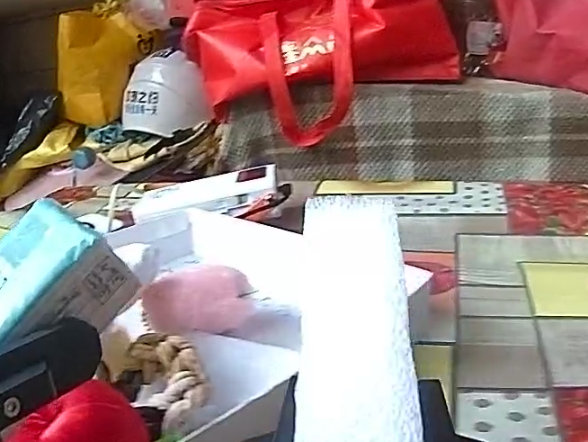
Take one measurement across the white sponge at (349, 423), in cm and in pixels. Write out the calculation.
Actual size ≈ 2.1 cm
Edges: (295, 428), (420, 417)
Apparent size = √((420 − 295)² + (428 − 417)²) = 125 px
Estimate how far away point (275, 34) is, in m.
0.753
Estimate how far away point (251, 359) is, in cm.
28.6
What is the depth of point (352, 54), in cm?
72.1
